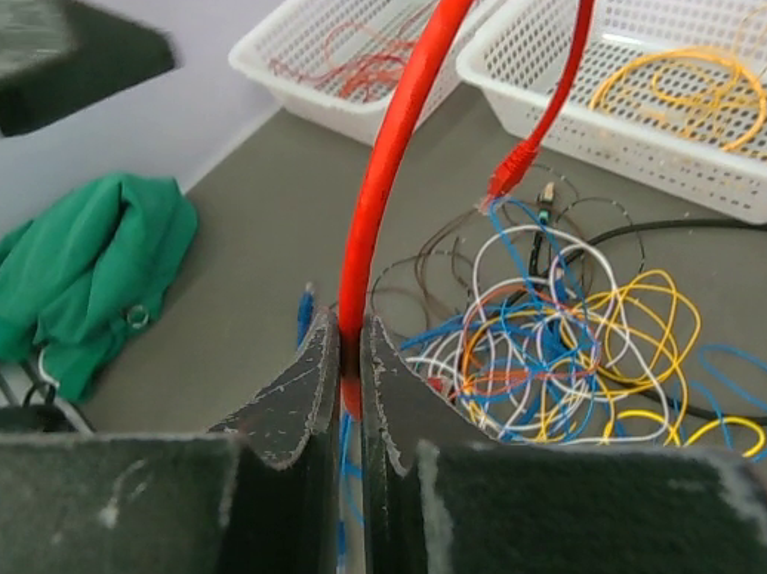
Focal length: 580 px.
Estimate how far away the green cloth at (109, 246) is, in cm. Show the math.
True size ≈ 26.2 cm
Edge pixels: (1, 360), (173, 181)
Apparent size = √((173 − 1)² + (360 − 181)²) = 248 px
Depth = focal length × true size / apparent size = 580 × 26.2 / 248 = 61.3 cm
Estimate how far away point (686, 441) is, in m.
0.420
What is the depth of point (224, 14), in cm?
75.5
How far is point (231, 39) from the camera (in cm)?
77.8
